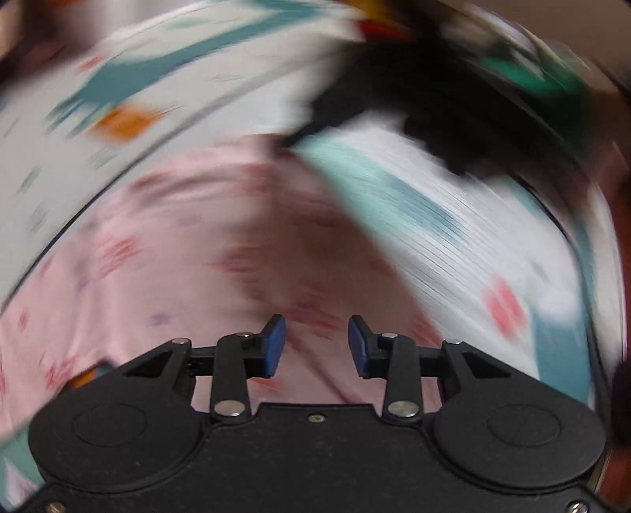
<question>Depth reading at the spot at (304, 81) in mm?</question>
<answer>371</answer>
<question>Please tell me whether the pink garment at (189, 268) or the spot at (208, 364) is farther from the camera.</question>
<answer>pink garment at (189, 268)</answer>
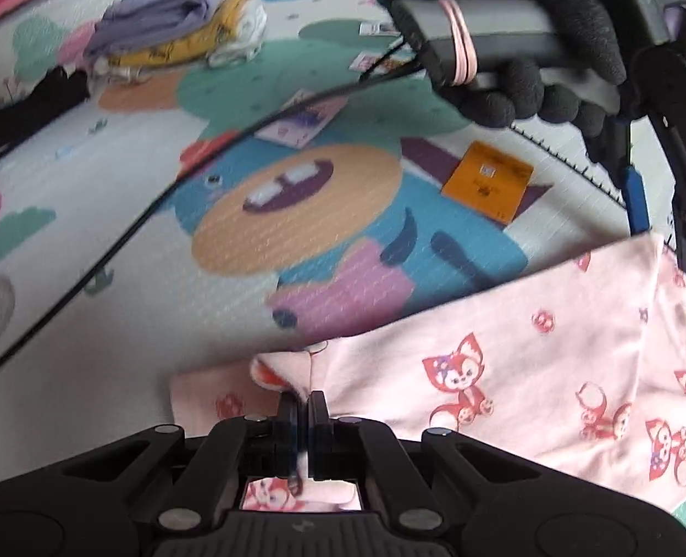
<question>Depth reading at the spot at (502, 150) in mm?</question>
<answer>333</answer>
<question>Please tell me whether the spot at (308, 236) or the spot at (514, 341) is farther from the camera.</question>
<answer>spot at (308, 236)</answer>
